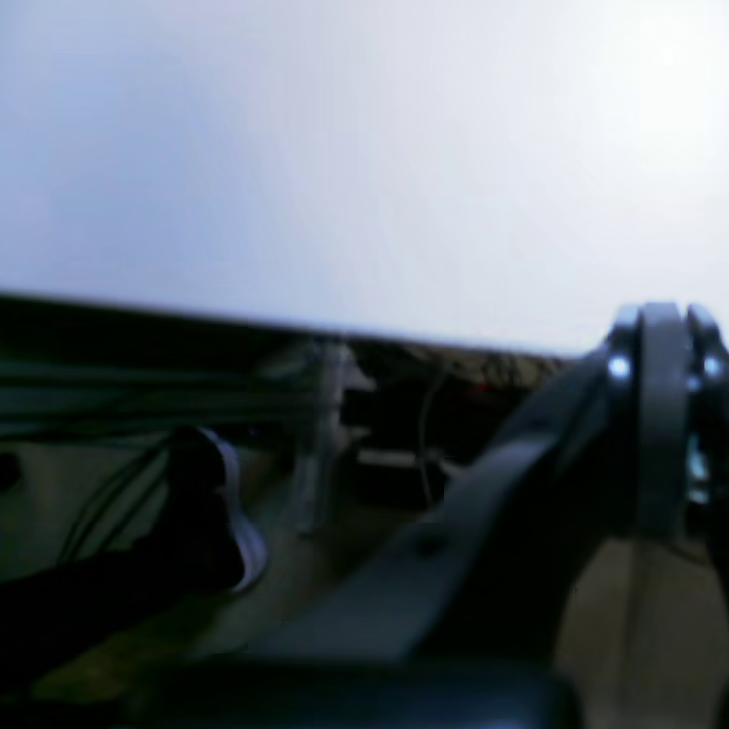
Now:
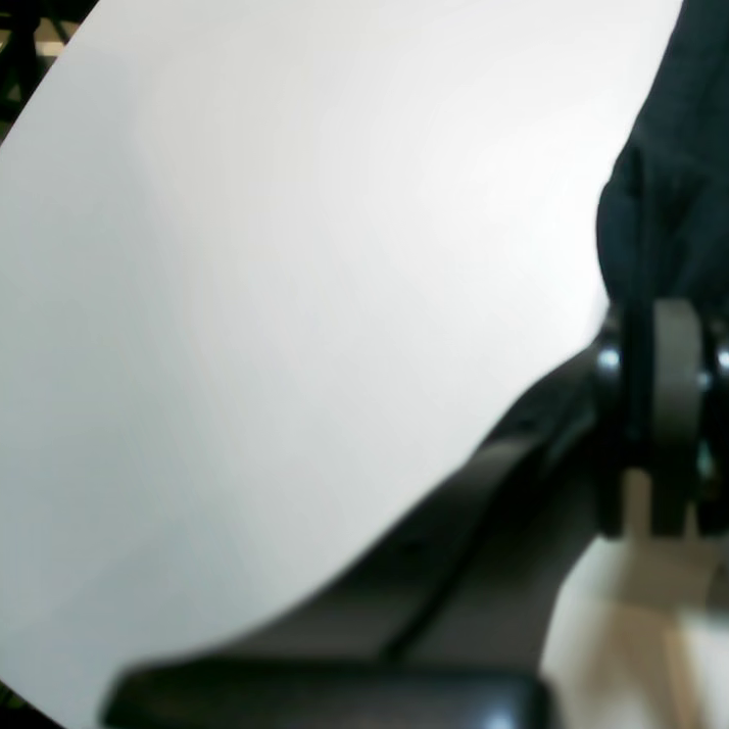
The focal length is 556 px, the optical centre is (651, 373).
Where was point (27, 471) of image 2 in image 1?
[20, 121]
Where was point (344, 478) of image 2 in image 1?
[321, 67]
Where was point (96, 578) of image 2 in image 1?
[117, 195]
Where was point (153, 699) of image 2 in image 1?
on the gripper
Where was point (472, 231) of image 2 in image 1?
out of view
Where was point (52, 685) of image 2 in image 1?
[109, 283]
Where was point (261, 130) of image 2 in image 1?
out of view
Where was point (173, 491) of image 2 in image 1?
[162, 110]
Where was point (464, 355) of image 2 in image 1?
out of view
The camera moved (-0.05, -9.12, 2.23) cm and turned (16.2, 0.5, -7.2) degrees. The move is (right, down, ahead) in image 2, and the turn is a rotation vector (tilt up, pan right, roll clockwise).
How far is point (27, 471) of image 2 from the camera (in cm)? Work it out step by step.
In image 1: (20, 121)
Lens distortion: too large to triangulate
Depth ≈ 18.2 cm
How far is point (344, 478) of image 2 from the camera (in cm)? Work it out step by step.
In image 1: (321, 67)
Lens distortion: small
Corrected for the turn = (321, 67) rotated by (-16.2, -0.5, 7.2) degrees = (379, 214)
Parallax in y = 214 - 478 = -264 px
Pixels from centre = 214 - 373 = -159 px
Depth = (focal length × move down - pixels from centre × move ahead) / parallax = (556 × (-9.12) - (-159) × 2.23) / (-264) = (-5070.72 - (-354.57)) / (-264) = -4716.15 / (-264) = 17.9 cm
